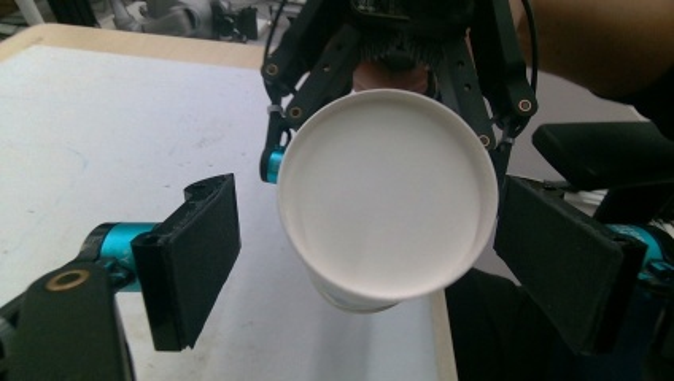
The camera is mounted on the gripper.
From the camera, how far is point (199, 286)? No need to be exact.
3 inches
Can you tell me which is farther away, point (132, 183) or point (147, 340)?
point (132, 183)
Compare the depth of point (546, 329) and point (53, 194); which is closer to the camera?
point (53, 194)
